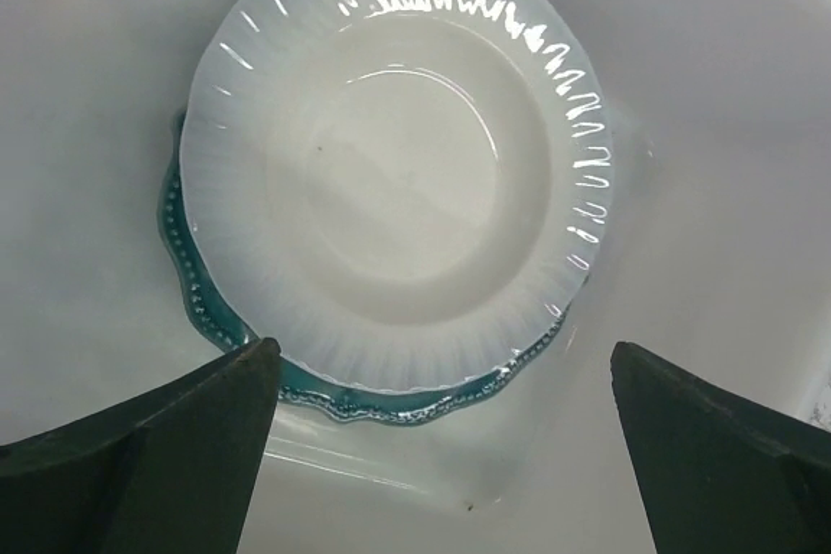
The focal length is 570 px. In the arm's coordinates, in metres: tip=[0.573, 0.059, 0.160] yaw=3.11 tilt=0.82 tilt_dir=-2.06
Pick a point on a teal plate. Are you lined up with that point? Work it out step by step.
Teal plate: pixel (209, 313)
Where the gripper would land if lowered straight down: (345, 292)
Error right in the image ~ -0.054 m
Error up in the image ~ -0.008 m
Image right, in the arm's axes = (cos(yaw), sin(yaw)) = (cos(3.11), sin(3.11)) = (-1.000, 0.032)
Image up, in the arm's axes = (-sin(yaw), cos(yaw)) = (-0.032, -1.000)
Move = error right * image right + error up * image up = -0.054 * (-1.000, 0.032) + (-0.008) * (-0.032, -1.000) = (0.054, 0.006) m
Goal = tip + move = (0.573, 0.059) + (0.054, 0.006) = (0.627, 0.065) m
Distance to move = sqrt(0.054**2 + 0.006**2) = 0.054 m
Lined up (within 0.02 m)? 0.054 >= 0.02, so no
